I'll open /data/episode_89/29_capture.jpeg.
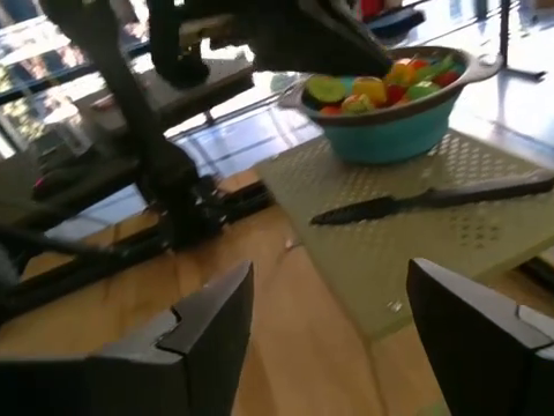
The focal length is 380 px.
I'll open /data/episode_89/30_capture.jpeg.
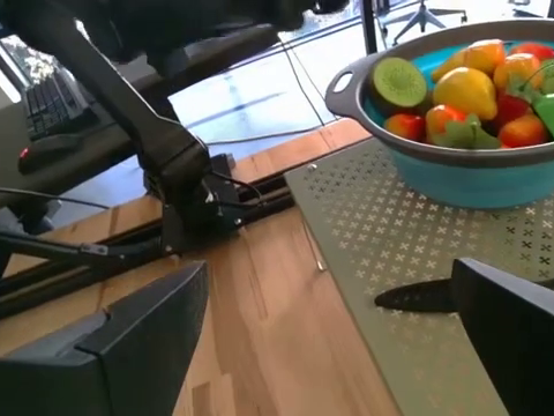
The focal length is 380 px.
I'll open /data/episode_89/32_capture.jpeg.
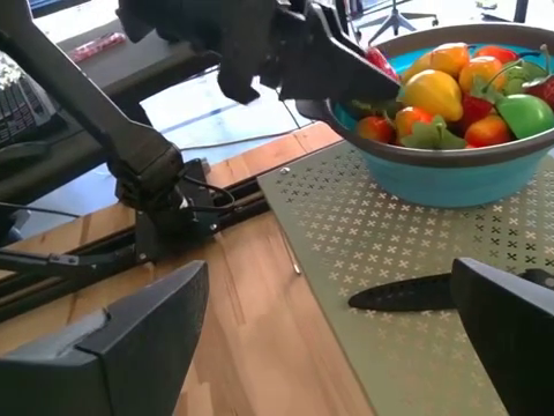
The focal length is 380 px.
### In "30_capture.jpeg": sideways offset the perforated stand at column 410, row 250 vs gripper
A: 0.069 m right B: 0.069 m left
A

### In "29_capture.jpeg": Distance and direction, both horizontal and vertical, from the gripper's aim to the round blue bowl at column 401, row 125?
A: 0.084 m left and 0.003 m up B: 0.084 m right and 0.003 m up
B

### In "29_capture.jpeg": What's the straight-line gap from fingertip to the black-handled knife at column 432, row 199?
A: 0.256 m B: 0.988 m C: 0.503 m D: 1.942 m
A

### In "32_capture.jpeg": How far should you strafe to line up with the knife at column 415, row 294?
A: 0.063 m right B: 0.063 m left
A

